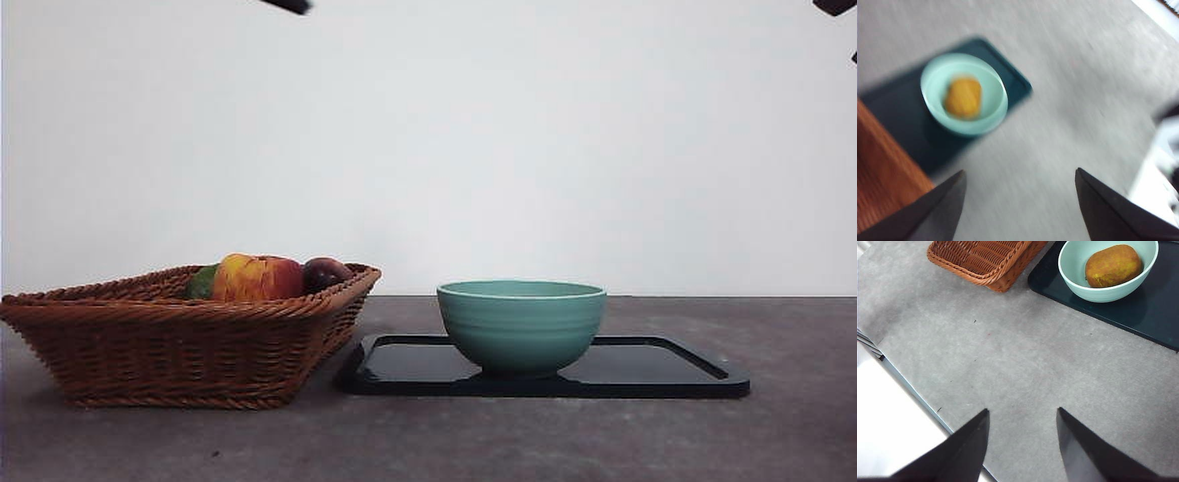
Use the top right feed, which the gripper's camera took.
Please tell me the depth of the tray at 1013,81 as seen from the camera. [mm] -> 455 millimetres
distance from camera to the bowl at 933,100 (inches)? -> 13.7 inches
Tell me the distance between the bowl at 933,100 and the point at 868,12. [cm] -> 23.0 centimetres
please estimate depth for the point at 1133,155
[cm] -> 47.4 centimetres
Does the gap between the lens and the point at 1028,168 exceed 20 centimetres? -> Yes
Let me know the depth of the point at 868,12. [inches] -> 16.3 inches
